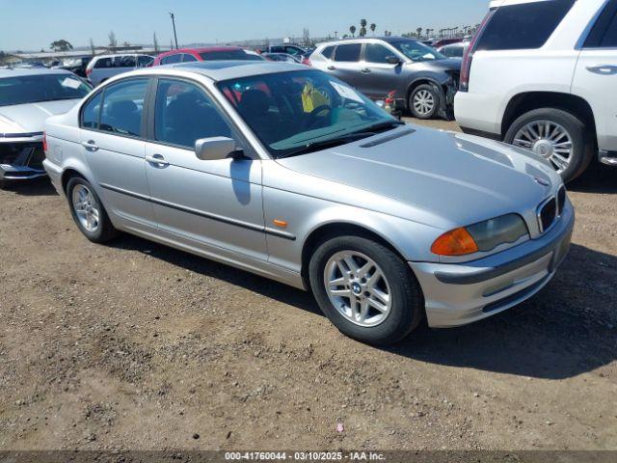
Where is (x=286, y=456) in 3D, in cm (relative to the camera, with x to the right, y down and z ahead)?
(-10, 107, 257)

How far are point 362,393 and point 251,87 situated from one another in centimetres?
233

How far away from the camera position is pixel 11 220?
20.6 ft

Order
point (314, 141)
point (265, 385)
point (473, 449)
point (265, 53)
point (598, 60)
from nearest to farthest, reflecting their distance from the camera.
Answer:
1. point (473, 449)
2. point (265, 385)
3. point (314, 141)
4. point (598, 60)
5. point (265, 53)

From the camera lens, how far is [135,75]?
4.52 metres

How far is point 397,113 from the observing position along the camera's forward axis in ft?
19.7

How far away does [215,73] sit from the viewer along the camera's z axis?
4078mm

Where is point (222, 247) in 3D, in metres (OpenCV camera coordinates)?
(-0.63, 0.12, 3.94)

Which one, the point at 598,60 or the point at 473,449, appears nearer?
the point at 473,449

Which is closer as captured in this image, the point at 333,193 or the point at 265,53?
the point at 333,193

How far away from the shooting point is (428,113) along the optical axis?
10.7m

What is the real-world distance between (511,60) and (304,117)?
311 cm

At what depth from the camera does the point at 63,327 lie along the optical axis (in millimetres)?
3854

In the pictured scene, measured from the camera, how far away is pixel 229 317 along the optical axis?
12.5 ft

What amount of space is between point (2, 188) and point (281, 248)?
599 centimetres

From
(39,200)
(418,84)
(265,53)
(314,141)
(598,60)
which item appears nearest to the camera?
(314,141)

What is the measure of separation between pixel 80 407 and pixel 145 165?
75.7 inches

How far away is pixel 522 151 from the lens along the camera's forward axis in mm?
4027

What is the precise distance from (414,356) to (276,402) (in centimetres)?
88

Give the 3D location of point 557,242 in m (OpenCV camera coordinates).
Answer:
(1.49, 0.07, 3.23)

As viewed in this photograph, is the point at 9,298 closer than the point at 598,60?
Yes

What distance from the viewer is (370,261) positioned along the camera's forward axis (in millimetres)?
3139

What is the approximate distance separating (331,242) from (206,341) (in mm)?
1073
